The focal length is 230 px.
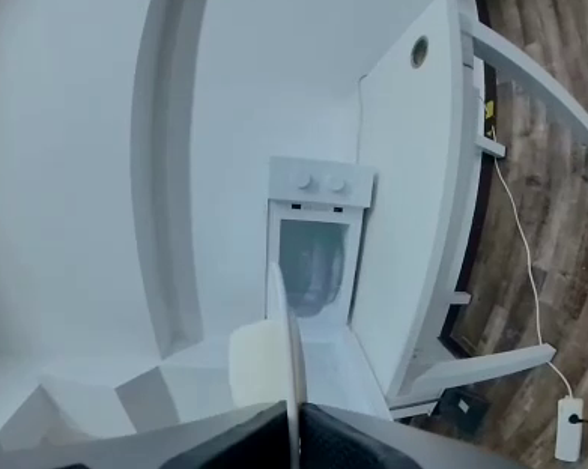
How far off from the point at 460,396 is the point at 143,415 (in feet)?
5.06

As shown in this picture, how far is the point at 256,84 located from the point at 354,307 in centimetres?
83.2

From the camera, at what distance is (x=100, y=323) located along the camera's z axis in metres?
0.73

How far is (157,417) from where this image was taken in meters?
0.71

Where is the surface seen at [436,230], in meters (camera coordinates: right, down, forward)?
(0.214, -0.013, 0.312)

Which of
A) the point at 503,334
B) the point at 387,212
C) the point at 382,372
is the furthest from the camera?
the point at 503,334

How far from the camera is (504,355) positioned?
452mm

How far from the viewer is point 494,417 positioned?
58.4cm

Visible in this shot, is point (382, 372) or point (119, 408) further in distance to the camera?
point (119, 408)

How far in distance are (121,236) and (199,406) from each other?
2.573ft

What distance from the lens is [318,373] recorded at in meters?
0.43

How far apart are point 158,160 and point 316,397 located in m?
0.94

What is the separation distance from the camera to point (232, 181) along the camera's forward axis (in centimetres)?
84.1

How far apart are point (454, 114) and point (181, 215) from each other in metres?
0.88

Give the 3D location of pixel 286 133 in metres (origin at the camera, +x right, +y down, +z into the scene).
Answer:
(-0.028, -0.369, 0.823)

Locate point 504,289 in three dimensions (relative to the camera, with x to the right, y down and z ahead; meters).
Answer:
(0.939, 0.194, 0.764)

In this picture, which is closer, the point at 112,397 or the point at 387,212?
the point at 387,212

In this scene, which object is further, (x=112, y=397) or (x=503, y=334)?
(x=503, y=334)

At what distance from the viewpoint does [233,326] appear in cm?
93.1

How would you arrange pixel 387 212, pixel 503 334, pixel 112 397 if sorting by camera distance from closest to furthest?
pixel 387 212 → pixel 112 397 → pixel 503 334

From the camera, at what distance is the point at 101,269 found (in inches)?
27.79

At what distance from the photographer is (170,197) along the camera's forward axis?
2.744 feet

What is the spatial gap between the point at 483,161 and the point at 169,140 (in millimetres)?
1359
